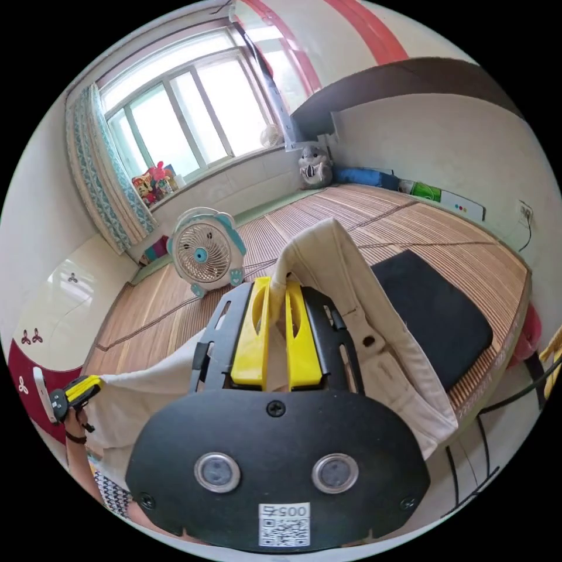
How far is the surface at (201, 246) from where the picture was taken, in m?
Around 0.612 m.

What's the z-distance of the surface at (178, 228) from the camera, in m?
Around 0.586 m.

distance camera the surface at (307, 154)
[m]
Around 1.309 m.

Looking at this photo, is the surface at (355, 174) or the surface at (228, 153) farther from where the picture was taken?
The surface at (228, 153).

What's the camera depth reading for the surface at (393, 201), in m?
Around 0.801 m.

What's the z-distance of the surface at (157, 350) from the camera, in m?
Around 0.553 m.

